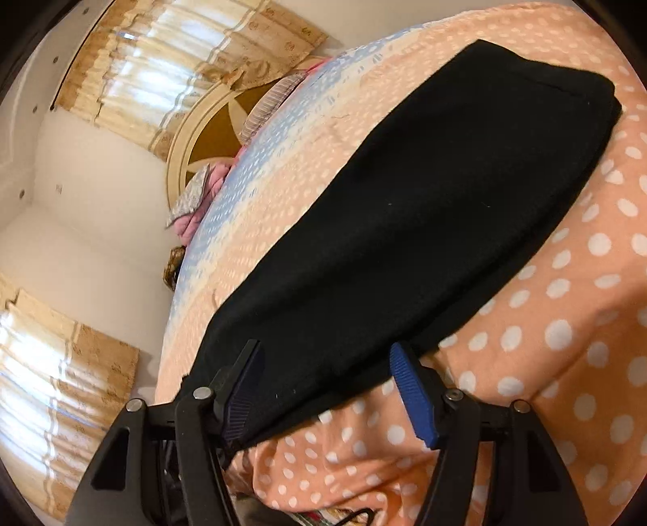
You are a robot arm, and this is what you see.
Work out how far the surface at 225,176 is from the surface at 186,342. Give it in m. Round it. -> Just about 1.20 m.
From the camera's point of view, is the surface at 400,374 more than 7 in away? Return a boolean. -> False
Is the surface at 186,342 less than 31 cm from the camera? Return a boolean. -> False
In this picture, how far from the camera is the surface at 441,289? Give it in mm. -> 103 mm, roughly.
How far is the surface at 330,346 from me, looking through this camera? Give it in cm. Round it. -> Roughly 14 cm from the viewpoint.
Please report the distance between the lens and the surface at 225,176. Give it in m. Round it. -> It's 1.38 m away.
